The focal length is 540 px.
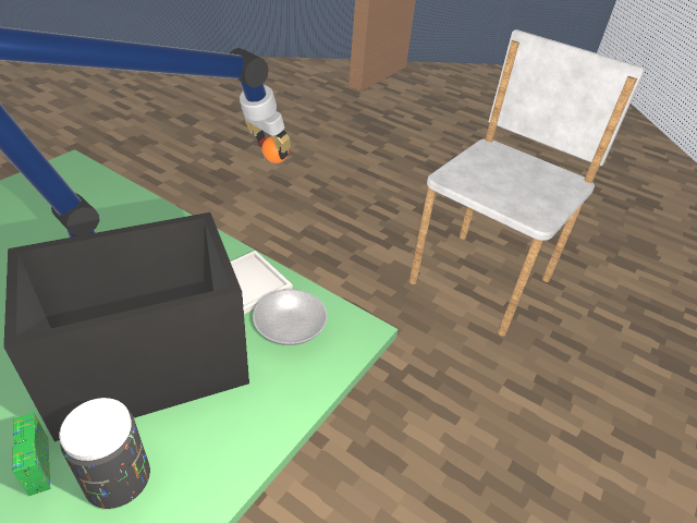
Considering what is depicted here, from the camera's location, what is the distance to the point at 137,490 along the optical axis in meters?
0.747

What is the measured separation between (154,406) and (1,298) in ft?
1.371

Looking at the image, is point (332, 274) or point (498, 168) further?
point (332, 274)

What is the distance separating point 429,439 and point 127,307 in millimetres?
977

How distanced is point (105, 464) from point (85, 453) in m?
0.030

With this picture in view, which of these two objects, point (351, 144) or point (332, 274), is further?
point (351, 144)

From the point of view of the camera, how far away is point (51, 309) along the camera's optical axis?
88.3 centimetres

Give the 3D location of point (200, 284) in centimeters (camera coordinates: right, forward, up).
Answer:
(-26.8, 97.9, -4.3)

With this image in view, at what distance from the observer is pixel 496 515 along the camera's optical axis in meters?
1.407

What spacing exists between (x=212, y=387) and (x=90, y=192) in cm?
68.0

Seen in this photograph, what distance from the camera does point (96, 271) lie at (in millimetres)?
872

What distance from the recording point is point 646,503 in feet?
4.796

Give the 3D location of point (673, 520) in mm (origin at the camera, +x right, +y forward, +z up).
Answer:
(865, 1433, -688)

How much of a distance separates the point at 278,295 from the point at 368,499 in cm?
70.1

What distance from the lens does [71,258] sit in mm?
838

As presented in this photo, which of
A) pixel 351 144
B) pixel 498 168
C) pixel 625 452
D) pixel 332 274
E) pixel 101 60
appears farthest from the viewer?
pixel 351 144

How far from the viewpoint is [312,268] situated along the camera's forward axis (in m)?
2.077

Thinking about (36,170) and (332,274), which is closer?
(36,170)

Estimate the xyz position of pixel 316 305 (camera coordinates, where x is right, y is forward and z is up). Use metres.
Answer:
(-0.061, 1.029, -0.084)

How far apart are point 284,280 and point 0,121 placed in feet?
1.789

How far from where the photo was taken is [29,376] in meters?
0.712

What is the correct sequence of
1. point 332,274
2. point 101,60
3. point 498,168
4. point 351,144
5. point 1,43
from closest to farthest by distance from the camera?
point 1,43, point 101,60, point 498,168, point 332,274, point 351,144

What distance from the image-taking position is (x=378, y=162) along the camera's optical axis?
270.7 cm
